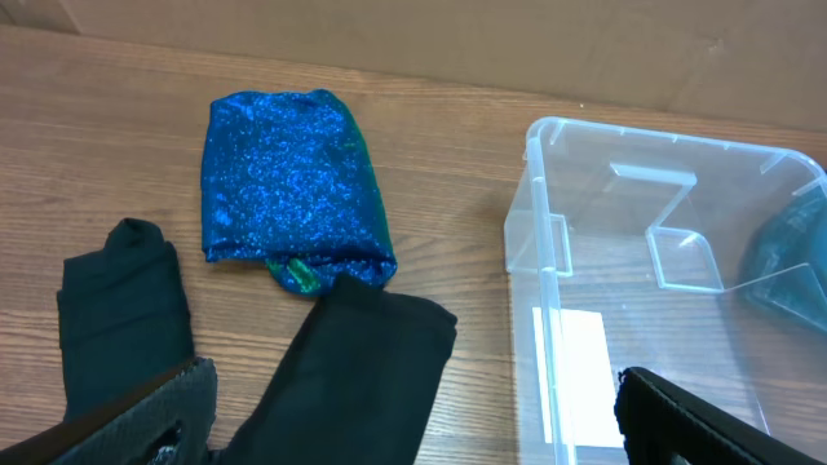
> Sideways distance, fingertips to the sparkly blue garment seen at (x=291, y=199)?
Close to 11.5 centimetres left.
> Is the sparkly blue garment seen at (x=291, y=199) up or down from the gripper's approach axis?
Shift down.
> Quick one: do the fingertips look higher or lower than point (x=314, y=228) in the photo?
The fingertips are lower in the photo.
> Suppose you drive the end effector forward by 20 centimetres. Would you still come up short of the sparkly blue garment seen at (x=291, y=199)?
Yes
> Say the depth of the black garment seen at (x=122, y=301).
Roughly 34.8 centimetres from the viewpoint.
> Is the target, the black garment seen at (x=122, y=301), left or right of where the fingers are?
Left!
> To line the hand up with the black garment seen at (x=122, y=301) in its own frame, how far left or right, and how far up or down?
You'd move 24.5 centimetres left and 13.2 centimetres down.
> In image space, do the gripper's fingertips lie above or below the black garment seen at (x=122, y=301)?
In the picture, the gripper's fingertips are below the black garment seen at (x=122, y=301).
